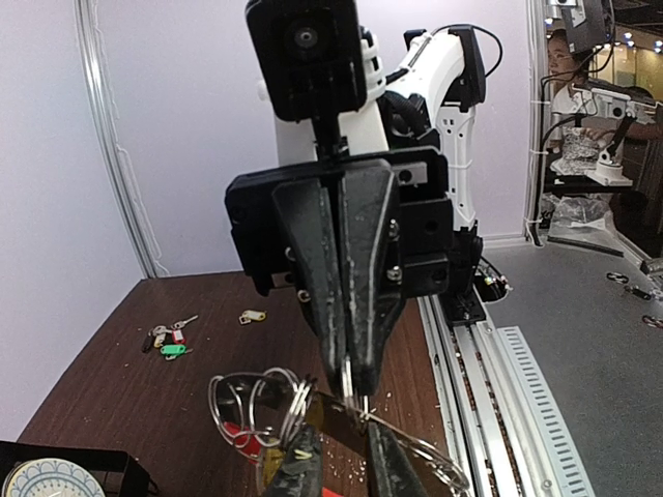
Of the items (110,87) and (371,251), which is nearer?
(371,251)

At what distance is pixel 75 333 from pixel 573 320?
38.35 inches

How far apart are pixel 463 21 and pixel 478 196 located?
15.52 inches

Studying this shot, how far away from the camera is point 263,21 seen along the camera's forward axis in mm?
89

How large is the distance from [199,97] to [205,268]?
0.448 m

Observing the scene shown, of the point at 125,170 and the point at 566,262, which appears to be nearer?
the point at 566,262

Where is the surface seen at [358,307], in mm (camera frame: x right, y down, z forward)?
(5, 13, 94)

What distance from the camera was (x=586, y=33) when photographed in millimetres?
491

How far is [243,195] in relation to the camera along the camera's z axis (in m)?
0.136

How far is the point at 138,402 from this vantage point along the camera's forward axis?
46.3 cm

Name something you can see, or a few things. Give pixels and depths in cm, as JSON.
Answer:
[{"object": "loose keys", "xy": [162, 335], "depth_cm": 61.1}, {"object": "yellow-tagged key", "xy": [253, 317], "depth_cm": 63.9}]

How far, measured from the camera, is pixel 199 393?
18.82 inches

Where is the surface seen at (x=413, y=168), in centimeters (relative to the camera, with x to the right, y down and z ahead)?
(3.1, -3.9, 14.5)

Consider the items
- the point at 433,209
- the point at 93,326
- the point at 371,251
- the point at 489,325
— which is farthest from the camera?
the point at 93,326

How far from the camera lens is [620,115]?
59.8 cm

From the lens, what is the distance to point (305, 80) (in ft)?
0.352

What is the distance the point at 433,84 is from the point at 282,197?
0.259m

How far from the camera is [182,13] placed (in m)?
0.581
